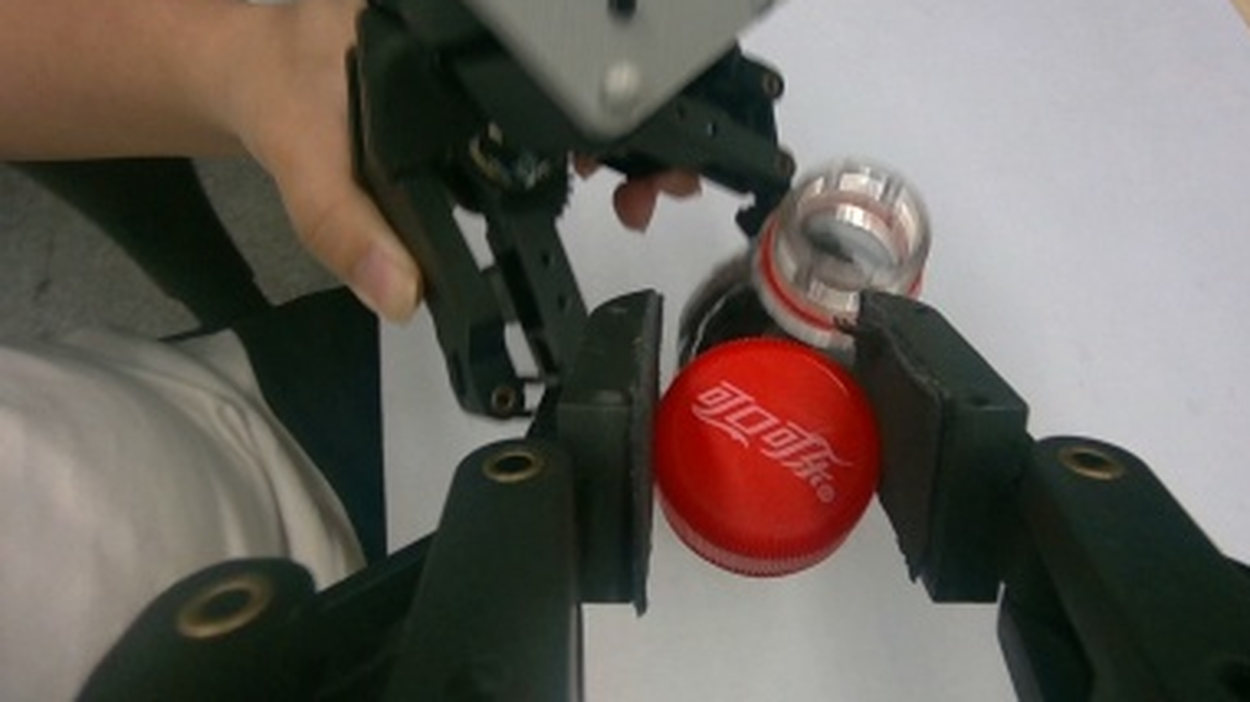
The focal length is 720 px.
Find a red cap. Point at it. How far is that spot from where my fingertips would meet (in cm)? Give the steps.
Where the fingertips would meet: at (750, 349), depth ≈ 11.2 cm
Red cap: at (766, 451), depth ≈ 8.8 cm
Forward = object depth - fingertip depth = 8.8 - 11.2 = -2.4 cm
Right of the fingertips ≈ 0.0 cm
Down from the fingertips ≈ 1.1 cm
Distance = √(forward² + right² + down²) = √((-2.4)² + 0.0² + 1.1²) = 2.6 cm
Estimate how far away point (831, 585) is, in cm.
28.3
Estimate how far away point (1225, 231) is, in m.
0.352
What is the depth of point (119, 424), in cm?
29.5
